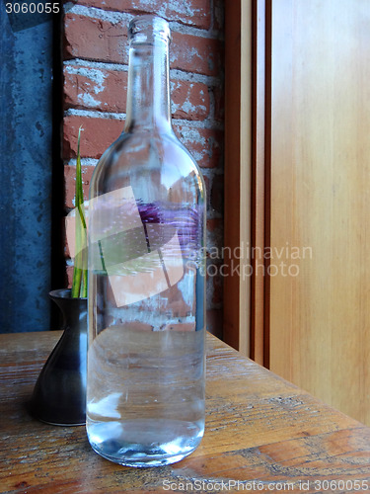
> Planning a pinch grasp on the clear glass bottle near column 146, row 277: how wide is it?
7.4 cm
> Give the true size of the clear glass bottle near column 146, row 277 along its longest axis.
29.8 cm
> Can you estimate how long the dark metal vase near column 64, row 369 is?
9.8 cm
